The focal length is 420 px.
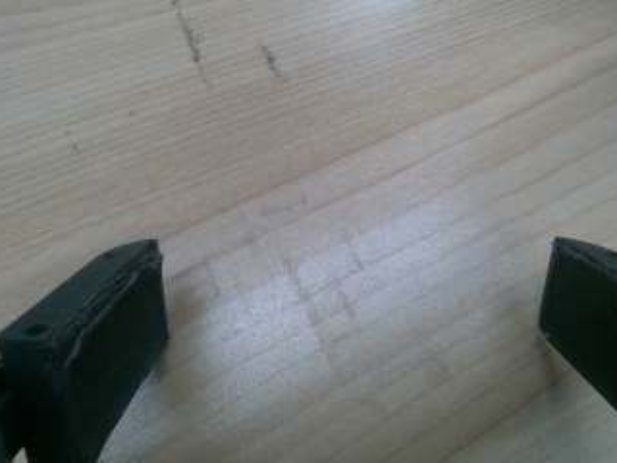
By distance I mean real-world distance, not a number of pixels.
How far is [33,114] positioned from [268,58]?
73 millimetres

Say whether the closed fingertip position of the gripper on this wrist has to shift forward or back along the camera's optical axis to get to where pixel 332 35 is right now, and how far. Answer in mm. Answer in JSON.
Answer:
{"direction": "forward", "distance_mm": 22}

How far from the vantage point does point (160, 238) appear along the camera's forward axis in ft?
0.360

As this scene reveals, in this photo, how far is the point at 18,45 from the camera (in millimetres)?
134

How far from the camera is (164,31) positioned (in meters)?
0.136

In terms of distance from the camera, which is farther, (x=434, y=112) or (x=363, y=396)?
(x=434, y=112)

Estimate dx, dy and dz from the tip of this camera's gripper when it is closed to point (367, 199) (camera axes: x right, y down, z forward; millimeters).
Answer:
(7, -16, 0)

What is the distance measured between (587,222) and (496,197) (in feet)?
0.080

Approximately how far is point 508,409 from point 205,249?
82 mm

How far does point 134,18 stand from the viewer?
0.454ft

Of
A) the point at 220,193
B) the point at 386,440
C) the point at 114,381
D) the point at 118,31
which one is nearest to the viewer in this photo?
the point at 114,381

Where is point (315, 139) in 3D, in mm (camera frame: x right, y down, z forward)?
(2, -26, 121)

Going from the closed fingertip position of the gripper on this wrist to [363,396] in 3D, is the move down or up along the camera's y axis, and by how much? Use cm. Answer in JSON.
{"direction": "down", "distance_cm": 3.0}

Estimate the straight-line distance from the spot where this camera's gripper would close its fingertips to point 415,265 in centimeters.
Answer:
1.9

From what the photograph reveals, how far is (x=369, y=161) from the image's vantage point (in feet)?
0.388

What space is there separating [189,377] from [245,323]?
1.8 centimetres

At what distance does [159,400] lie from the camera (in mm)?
95

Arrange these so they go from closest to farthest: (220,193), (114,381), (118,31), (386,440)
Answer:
(114,381) → (386,440) → (220,193) → (118,31)

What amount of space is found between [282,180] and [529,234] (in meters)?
0.067

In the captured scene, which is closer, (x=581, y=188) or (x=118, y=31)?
(x=581, y=188)

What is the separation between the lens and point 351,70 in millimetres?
130

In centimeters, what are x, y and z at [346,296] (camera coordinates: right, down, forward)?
(0.9, 1.6, 10.4)

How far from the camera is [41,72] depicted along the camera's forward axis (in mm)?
130

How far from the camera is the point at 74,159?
0.389ft

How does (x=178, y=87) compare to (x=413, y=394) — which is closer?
(x=413, y=394)

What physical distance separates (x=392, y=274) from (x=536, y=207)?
0.147ft

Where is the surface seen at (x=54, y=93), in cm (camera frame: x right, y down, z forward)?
(-7.8, -4.2, 12.7)
